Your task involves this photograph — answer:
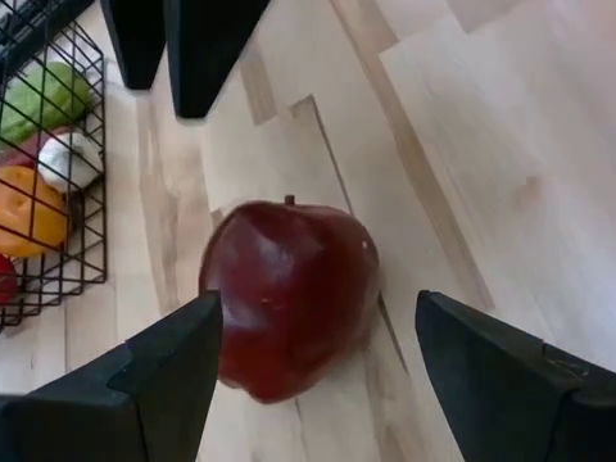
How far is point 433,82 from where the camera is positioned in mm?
220

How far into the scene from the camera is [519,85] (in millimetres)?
200

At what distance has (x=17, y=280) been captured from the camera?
332mm

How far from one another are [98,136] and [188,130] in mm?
108

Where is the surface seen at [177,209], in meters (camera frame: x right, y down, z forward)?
(-0.089, -0.014, 0.277)

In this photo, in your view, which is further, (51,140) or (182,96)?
(51,140)

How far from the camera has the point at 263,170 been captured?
0.834ft

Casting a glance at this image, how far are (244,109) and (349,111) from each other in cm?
7.8

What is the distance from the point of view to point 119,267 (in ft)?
0.937

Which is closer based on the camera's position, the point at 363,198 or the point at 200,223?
the point at 363,198

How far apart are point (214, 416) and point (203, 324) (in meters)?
0.156

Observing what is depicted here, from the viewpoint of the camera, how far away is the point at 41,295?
0.315 m

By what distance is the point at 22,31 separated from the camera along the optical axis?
0.461m

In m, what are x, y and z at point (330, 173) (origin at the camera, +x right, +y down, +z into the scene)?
(0.012, -0.031, 0.231)

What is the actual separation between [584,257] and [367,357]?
0.096 metres

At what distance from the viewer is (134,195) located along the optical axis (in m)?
0.304

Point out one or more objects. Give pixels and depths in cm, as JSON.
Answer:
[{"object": "apple", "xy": [290, 298], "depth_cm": 14.3}]

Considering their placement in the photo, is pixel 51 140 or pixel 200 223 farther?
pixel 51 140
